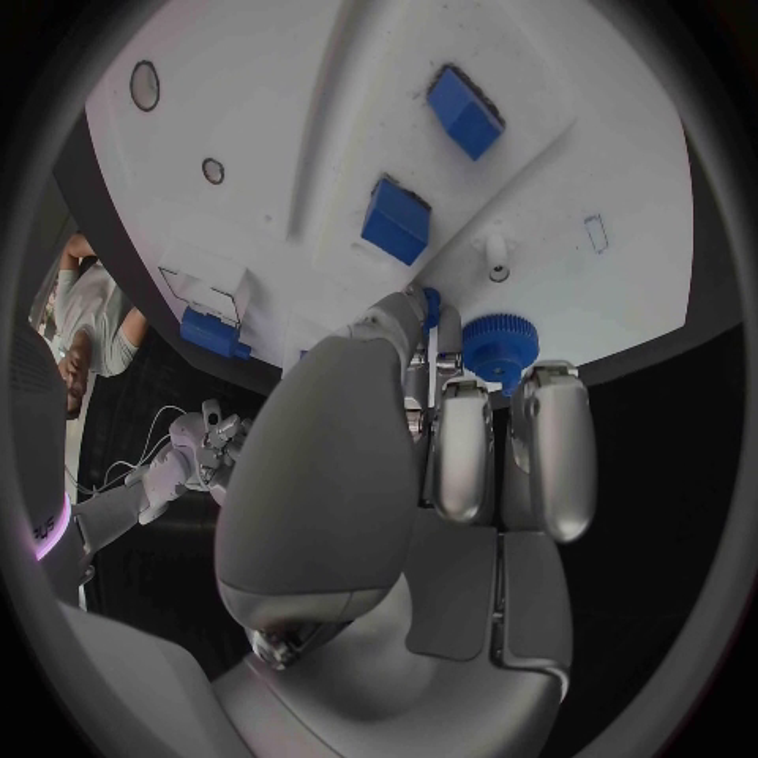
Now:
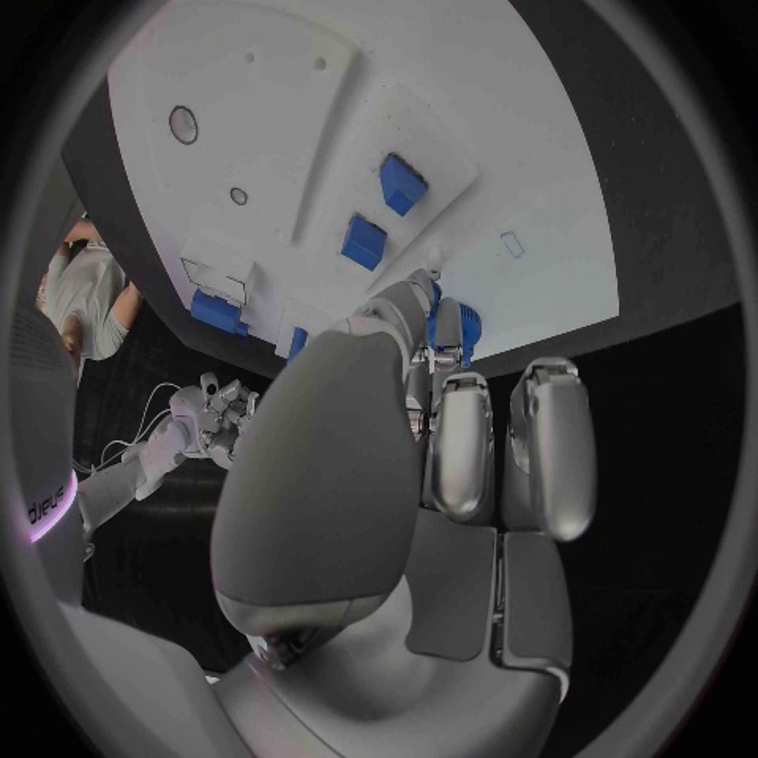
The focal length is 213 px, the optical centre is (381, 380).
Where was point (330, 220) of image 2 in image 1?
[343, 191]
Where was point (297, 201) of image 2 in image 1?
[292, 163]
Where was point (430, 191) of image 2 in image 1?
[505, 136]
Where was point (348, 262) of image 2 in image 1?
[370, 258]
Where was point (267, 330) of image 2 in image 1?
[271, 353]
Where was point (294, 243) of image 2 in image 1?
[293, 237]
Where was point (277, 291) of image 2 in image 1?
[277, 305]
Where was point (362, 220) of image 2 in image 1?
[393, 185]
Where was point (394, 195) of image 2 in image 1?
[463, 117]
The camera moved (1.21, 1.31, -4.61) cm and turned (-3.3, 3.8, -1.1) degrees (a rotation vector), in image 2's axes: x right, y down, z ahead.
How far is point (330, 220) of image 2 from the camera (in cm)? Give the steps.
Match in image 1: (343, 191)
Lens distortion: too large to triangulate
Depth by eye ≈ 11.1 cm
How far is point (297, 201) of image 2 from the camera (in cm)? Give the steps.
Match in image 1: (292, 163)
Lens distortion: too large to triangulate
Depth by eye ≈ 10.0 cm
